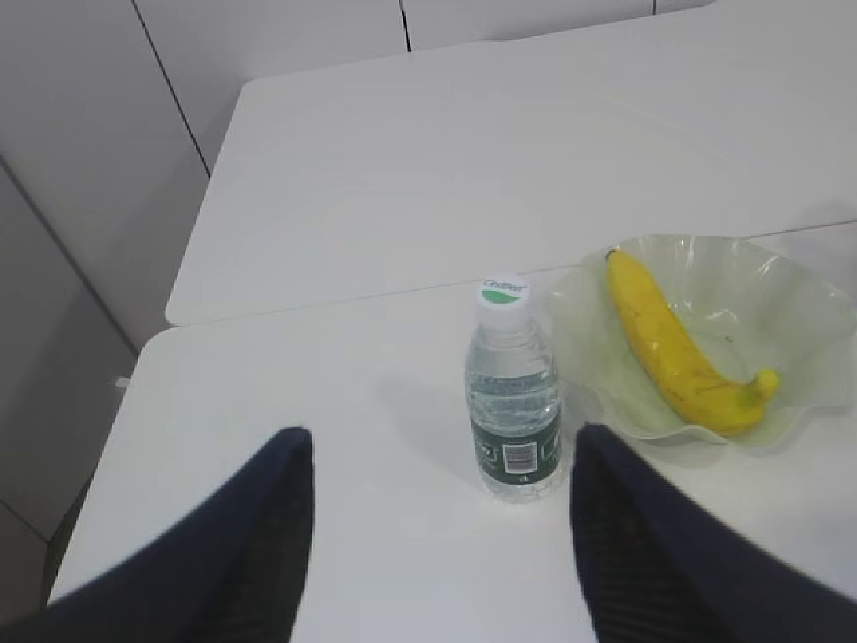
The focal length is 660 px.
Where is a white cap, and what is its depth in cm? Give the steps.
Location: (504, 294)
Opposite edges: (503, 275), (503, 328)
Apparent size = 328 - 275 = 53 px
True size ≈ 2.9 cm
Depth = focal length · true size / apparent size = 660 · 2.9 / 53 = 36.1 cm
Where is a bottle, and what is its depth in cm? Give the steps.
Location: (510, 371)
Opposite edges: (466, 392), (557, 384)
Apparent size = √((557 - 466)² + (392 - 384)²) = 91 px
True size ≈ 5.5 cm
Depth = focal length · true size / apparent size = 660 · 5.5 / 91 = 39.9 cm
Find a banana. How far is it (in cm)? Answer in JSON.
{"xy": [727, 407], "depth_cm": 42.5}
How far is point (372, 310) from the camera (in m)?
0.619
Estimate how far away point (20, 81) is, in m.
1.070
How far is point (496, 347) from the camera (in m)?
0.370
